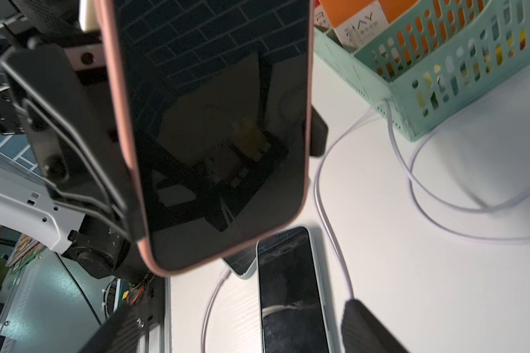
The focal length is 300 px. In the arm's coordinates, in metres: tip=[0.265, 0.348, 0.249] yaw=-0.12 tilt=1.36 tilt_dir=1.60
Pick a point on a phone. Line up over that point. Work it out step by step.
Phone: pixel (294, 320)
Going straight down, the gripper lands: below the image
Gap right in the image ~ -0.078 m
Gap up in the image ~ 0.081 m
Image right, in the arm's axes = (cos(yaw), sin(yaw)) = (cos(-0.12), sin(-0.12)) = (0.993, -0.120)
Image up, in the arm's axes = (-sin(yaw), cos(yaw)) = (0.120, 0.993)
Move = gap right * image right + gap up * image up = -0.078 * (0.993, -0.120) + 0.081 * (0.120, 0.993) = (-0.068, 0.090) m
Target = tip + move = (0.265, 0.348) + (-0.068, 0.090) = (0.197, 0.438) m
Length of the move = sqrt((-0.068)**2 + 0.090**2) = 0.113 m
Lined up before the move (within 0.02 m)? 0.113 >= 0.02, so no
